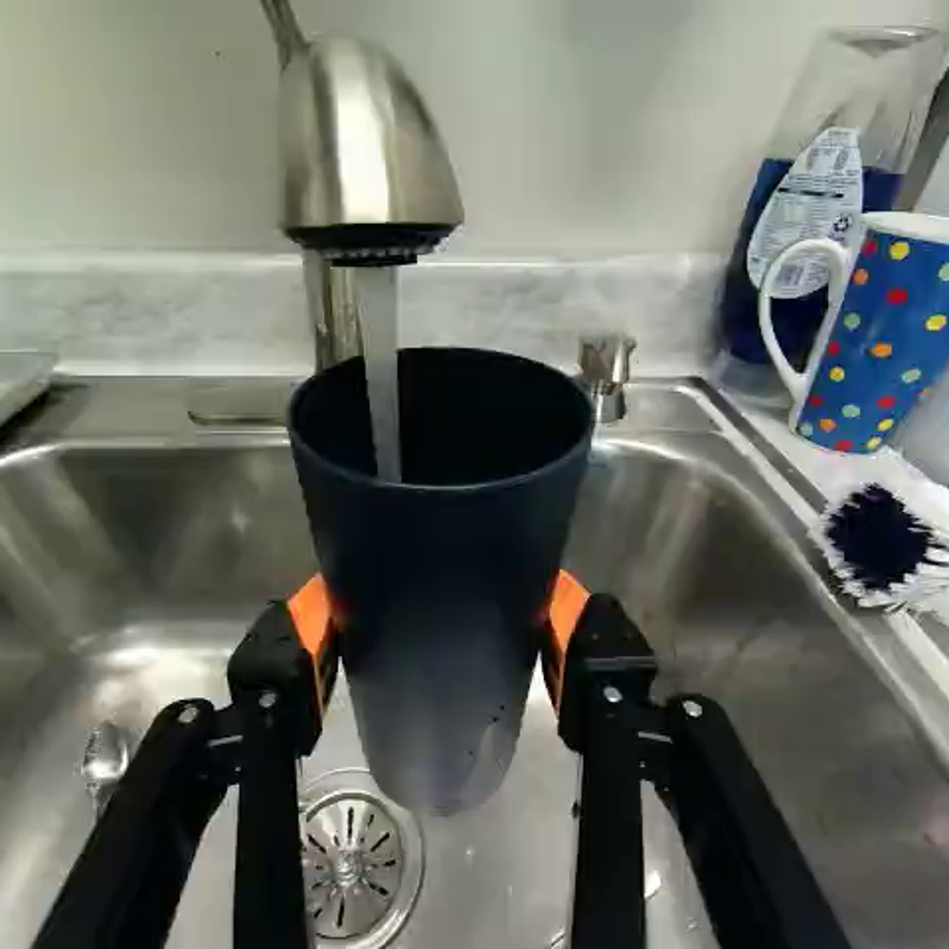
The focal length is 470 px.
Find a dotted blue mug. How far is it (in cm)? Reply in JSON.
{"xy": [910, 327], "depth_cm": 25.7}
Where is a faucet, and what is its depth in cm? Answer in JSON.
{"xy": [362, 149], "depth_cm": 11.1}
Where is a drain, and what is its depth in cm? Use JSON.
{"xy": [354, 862], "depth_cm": 31.3}
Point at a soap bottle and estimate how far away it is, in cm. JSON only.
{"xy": [813, 198], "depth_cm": 29.7}
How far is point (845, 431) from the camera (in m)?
0.306
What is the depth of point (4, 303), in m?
0.381
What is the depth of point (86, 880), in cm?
8.1
